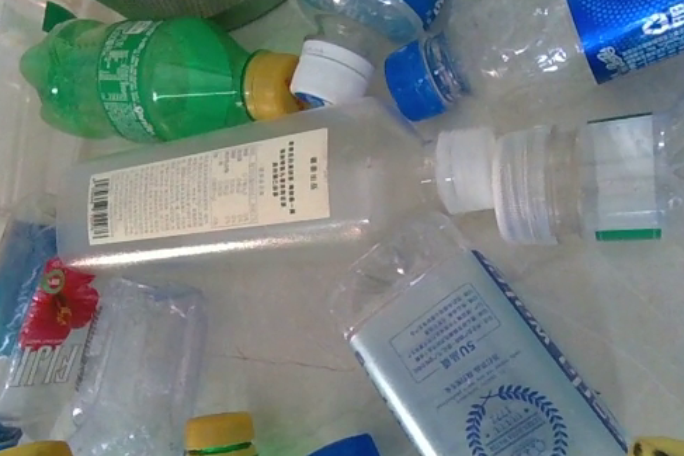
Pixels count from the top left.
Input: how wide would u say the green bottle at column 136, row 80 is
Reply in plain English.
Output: Measured across, the green bottle at column 136, row 80 comes to 53 mm.
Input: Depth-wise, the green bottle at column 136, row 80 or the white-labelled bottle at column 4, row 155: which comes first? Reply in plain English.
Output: Of the green bottle at column 136, row 80 and the white-labelled bottle at column 4, row 155, the shallower in depth is the green bottle.
